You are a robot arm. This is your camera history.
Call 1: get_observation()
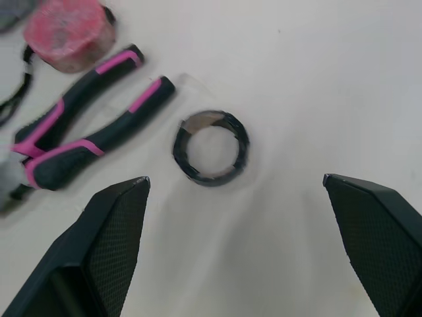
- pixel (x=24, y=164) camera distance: 0.155 m
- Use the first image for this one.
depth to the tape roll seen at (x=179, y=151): 0.144 m
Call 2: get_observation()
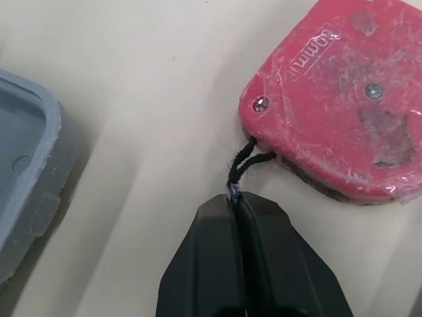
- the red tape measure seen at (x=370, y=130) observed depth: 0.091 m
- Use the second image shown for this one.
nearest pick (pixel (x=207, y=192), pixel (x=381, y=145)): pixel (x=381, y=145)
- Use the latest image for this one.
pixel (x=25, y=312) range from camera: 0.104 m
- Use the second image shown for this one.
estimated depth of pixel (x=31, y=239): 0.097 m
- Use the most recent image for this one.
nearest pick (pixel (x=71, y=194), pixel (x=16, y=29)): pixel (x=71, y=194)
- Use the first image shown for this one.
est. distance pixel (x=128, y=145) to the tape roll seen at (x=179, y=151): 0.041 m
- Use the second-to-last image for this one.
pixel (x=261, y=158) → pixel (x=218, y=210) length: 0.039 m
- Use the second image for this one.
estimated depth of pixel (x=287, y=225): 0.076 m
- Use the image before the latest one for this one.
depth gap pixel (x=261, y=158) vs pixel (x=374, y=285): 0.079 m
